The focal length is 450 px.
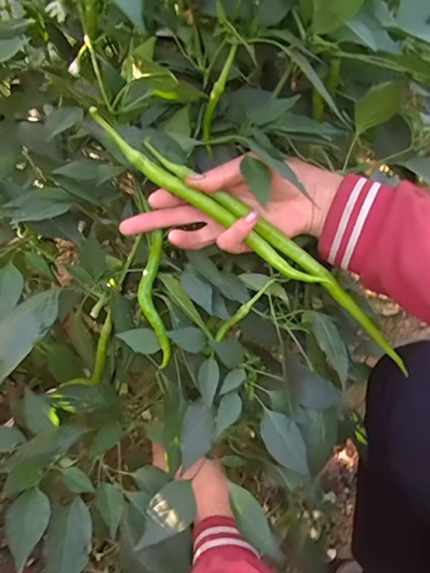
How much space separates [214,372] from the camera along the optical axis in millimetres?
394

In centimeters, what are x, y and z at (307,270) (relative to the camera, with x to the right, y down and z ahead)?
(8.4, -1.5, 40.5)

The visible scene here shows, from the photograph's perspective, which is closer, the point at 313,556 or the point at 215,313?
the point at 215,313

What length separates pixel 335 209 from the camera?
0.397 meters

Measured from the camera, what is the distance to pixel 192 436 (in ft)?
1.319

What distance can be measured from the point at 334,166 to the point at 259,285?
0.137 meters

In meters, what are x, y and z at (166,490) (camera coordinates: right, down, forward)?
(-0.043, 0.180, 0.395)

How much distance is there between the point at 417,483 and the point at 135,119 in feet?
1.580

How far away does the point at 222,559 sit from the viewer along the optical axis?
1.229ft

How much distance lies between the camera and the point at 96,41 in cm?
37.1

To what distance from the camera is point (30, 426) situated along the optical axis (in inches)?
16.12

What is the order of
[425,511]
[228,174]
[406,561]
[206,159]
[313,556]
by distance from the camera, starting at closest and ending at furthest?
[228,174]
[206,159]
[425,511]
[406,561]
[313,556]

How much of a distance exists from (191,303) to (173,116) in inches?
6.51

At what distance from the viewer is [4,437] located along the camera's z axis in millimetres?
392

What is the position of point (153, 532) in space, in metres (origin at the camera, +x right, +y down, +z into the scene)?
(-0.049, 0.196, 0.357)

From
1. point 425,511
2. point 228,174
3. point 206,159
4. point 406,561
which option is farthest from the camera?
point 406,561

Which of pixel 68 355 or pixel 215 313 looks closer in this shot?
pixel 215 313

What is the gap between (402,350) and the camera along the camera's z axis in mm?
508

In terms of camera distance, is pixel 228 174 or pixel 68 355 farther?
pixel 68 355

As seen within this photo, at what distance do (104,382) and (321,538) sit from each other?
1.935 ft

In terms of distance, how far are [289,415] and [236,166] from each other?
217 mm

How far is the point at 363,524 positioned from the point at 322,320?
1.526 feet

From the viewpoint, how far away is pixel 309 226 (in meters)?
0.403
